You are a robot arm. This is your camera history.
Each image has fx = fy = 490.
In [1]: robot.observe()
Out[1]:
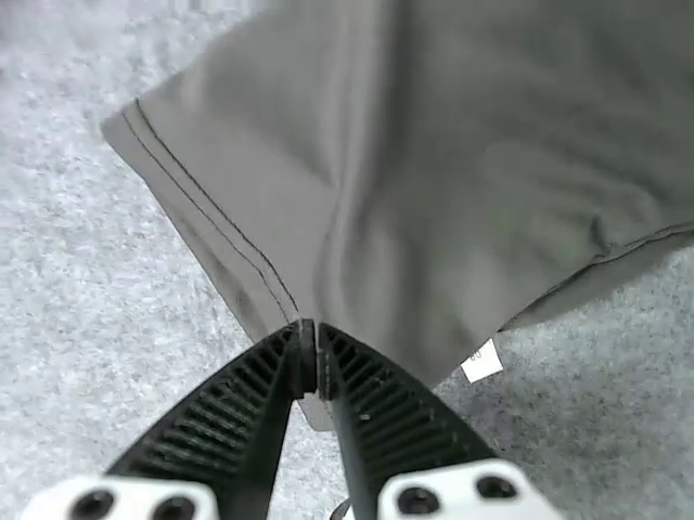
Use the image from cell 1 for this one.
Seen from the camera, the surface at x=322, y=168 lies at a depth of 0.203 meters.
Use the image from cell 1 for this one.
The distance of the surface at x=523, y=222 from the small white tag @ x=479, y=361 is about 0.063 meters.
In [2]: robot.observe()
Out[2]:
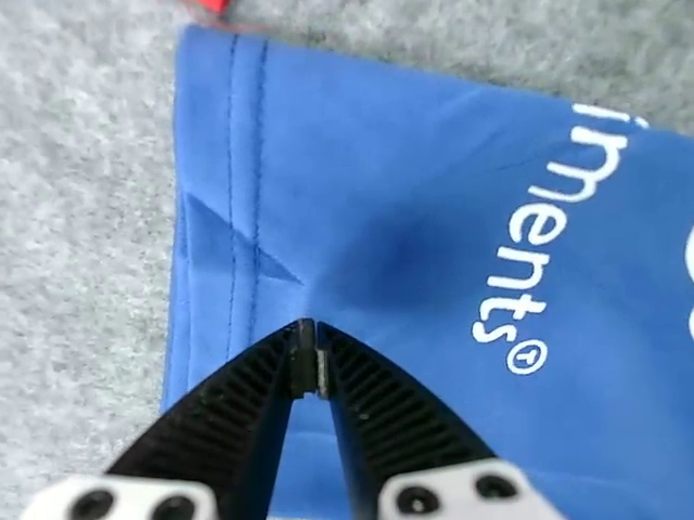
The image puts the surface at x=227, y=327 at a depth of 0.146 meters.
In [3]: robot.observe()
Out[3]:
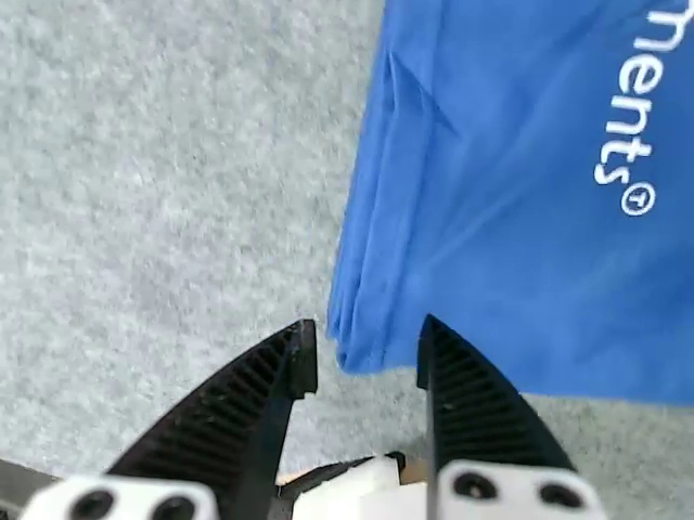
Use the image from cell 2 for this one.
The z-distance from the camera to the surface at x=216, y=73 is 0.111 meters.
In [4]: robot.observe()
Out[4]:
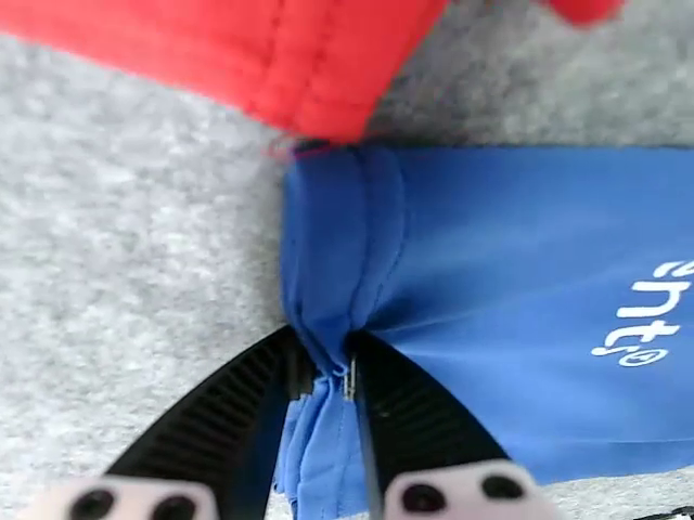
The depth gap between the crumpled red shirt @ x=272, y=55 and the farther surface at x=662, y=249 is 0.041 meters.
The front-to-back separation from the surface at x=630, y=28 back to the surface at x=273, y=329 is 0.043 meters.
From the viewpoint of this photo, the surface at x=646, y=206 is 0.092 meters away.
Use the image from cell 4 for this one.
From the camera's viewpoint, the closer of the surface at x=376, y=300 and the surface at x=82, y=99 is the surface at x=82, y=99.
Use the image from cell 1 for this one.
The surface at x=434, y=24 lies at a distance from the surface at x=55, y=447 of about 0.260 meters.
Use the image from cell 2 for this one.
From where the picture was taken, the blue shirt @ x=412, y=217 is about 0.124 meters away.
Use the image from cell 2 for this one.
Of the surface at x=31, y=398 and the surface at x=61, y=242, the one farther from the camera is the surface at x=31, y=398.
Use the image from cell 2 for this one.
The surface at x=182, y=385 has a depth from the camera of 0.159 meters.
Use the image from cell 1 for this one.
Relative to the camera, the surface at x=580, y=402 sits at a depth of 0.218 meters.
